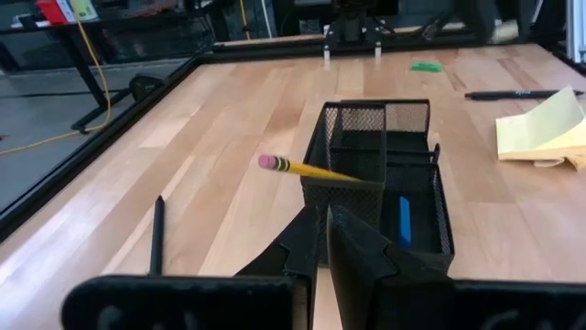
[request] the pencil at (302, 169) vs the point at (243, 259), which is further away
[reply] The point at (243, 259)
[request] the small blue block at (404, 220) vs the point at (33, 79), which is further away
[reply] The point at (33, 79)
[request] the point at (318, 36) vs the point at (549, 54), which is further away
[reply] The point at (318, 36)
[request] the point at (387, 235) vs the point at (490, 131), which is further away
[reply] The point at (490, 131)
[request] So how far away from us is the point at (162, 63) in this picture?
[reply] About 139.4 inches
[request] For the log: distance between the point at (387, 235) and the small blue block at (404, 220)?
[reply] About 0.8 inches
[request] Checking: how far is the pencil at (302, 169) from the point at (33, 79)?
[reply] About 207.2 inches
